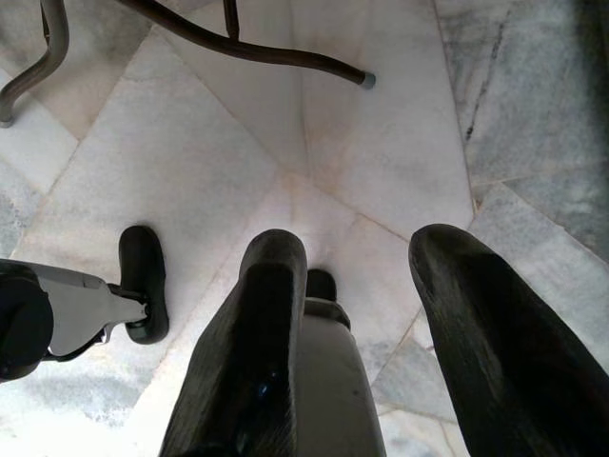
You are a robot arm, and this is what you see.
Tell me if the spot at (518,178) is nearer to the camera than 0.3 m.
no

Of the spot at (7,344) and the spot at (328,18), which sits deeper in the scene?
the spot at (328,18)

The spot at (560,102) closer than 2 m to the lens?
yes

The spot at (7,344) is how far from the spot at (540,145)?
roughly 0.741 m

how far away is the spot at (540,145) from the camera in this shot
roughly 0.638 m

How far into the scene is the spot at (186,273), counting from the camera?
roughly 0.644 m

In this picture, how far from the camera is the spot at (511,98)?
roughly 0.640 m

